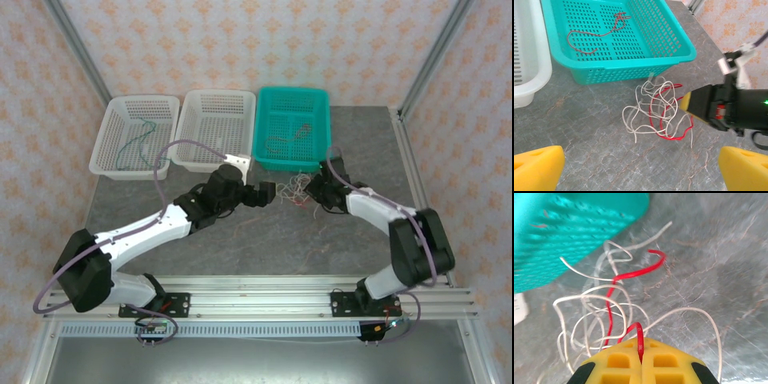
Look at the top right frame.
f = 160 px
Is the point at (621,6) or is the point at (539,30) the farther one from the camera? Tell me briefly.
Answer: Farther: the point at (621,6)
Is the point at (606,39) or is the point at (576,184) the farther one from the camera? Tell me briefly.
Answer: Farther: the point at (606,39)
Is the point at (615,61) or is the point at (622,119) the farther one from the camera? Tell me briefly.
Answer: Farther: the point at (622,119)
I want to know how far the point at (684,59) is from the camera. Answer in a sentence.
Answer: It's about 29.1 centimetres away.
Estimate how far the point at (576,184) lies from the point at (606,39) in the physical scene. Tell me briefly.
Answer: Just about 31.6 centimetres.
